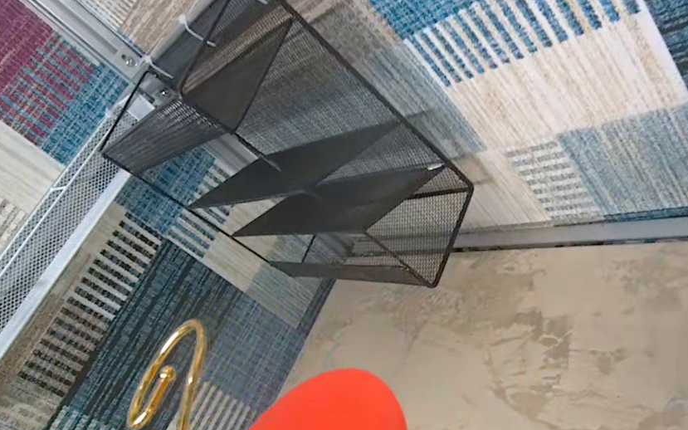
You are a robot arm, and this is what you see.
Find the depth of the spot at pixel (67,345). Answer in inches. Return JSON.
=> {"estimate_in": 30.9}
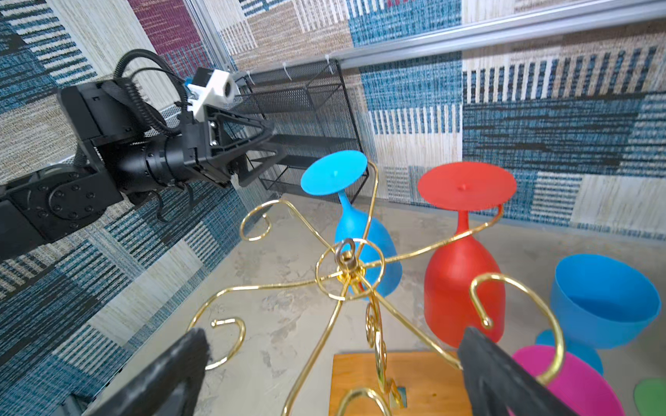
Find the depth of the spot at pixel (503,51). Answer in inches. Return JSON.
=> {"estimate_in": 17.2}
